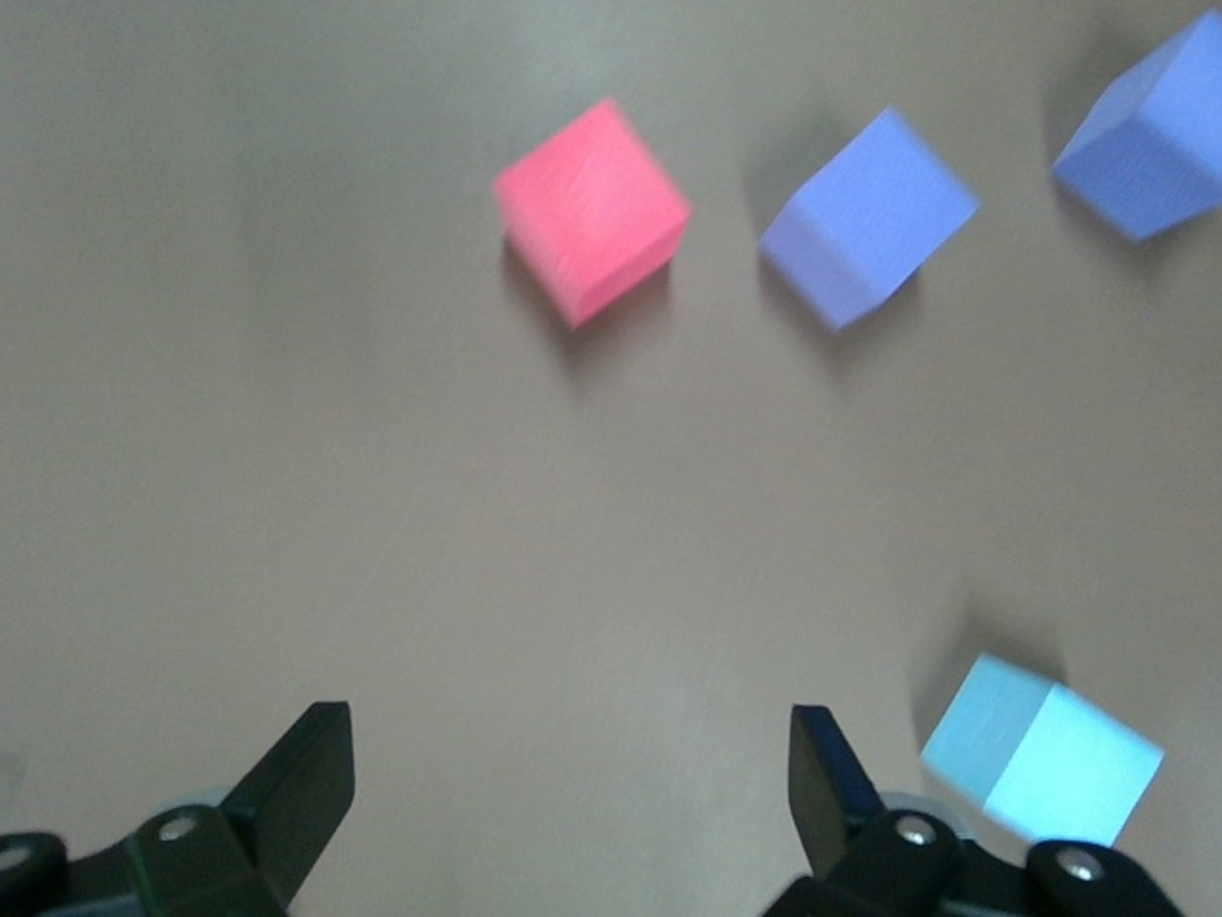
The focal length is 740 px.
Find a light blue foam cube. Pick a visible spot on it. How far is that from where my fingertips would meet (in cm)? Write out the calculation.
Where the fingertips would meet: at (570, 746), depth ~ 16.4 cm
Light blue foam cube: at (1058, 772), depth ~ 31.9 cm
Forward = object depth - fingertip depth = 31.9 - 16.4 = 15.5 cm
Right of the fingertips ~ 20.3 cm
Down from the fingertips ~ 7.1 cm
Total distance = sqrt(forward**2 + right**2 + down**2) = sqrt(15.5**2 + 20.3**2 + 7.1**2) = 26.5 cm
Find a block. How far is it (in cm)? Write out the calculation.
Pixel: (881, 209)
Opposite edges: (819, 172), (911, 272)
Size in pixels = sqrt((911 - 819)**2 + (272 - 172)**2) = 136 px
Actual size ~ 5.8 cm
Distance = focal length * actual size / size in pixels = 740 * 5.8 / 136 = 31.6 cm
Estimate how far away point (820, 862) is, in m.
0.12
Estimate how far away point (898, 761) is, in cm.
37.5
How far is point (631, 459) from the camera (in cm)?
36.9
